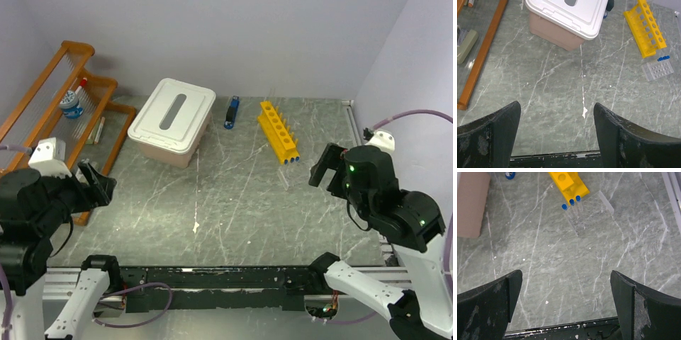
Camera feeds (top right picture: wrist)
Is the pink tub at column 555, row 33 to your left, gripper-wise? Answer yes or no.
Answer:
Yes.
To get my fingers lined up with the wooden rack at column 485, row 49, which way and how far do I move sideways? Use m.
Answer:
Close to 0.225 m left.
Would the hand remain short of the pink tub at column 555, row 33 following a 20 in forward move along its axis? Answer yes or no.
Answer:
No.
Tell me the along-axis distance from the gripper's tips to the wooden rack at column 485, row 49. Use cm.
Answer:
Roughly 27.6 cm ahead of the tips.
